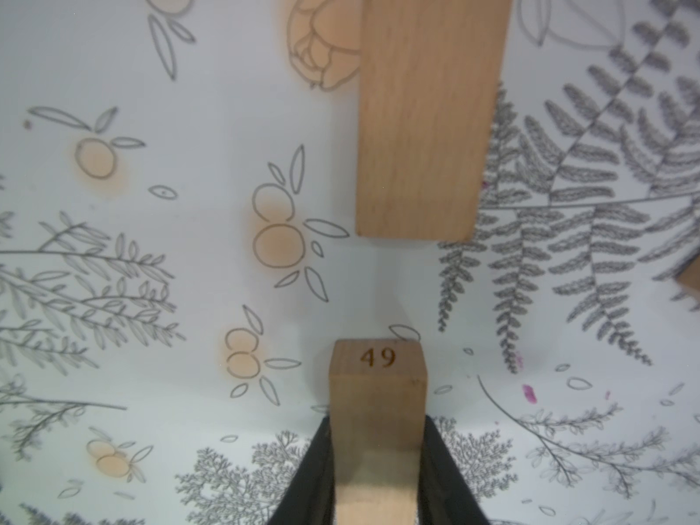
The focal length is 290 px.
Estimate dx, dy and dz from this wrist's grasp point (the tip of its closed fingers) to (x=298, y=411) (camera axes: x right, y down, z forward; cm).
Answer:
(-2.4, -0.7, 0.1)

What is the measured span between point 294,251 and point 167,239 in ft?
0.10

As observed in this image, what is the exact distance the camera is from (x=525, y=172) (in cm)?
6.9

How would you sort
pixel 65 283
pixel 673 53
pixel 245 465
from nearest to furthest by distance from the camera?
pixel 673 53 < pixel 65 283 < pixel 245 465

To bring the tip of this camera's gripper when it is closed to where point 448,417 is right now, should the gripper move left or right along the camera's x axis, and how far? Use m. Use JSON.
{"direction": "right", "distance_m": 0.025}

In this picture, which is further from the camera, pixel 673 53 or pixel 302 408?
pixel 302 408

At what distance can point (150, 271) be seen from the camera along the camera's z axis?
8.1 centimetres

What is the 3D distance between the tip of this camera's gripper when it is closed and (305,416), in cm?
2.3

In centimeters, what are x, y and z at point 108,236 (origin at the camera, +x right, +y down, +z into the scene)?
(-6.0, -0.6, 7.8)

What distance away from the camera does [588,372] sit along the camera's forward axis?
0.09m

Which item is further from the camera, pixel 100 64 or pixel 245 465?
pixel 245 465

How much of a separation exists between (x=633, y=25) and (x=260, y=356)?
0.385ft

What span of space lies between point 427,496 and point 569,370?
0.187 feet

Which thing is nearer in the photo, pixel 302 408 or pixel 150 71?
pixel 150 71

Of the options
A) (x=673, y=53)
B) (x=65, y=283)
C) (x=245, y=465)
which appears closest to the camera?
(x=673, y=53)

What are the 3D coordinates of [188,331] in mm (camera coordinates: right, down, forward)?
(-45, 18, 87)

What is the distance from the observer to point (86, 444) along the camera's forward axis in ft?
0.34

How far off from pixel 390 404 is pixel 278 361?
35 millimetres

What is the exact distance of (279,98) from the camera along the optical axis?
0.07m

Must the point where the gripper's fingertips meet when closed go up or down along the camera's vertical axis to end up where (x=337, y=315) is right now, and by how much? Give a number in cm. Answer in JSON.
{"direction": "up", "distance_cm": 3.7}

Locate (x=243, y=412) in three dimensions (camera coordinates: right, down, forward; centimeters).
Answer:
(-3.3, 4.5, 9.6)

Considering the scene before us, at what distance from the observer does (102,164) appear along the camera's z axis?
7.2cm

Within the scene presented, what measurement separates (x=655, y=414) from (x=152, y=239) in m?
0.17

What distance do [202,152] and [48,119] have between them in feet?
0.11

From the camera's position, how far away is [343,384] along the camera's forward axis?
74 mm

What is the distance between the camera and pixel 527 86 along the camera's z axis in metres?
0.06

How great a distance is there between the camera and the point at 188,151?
7.1 cm
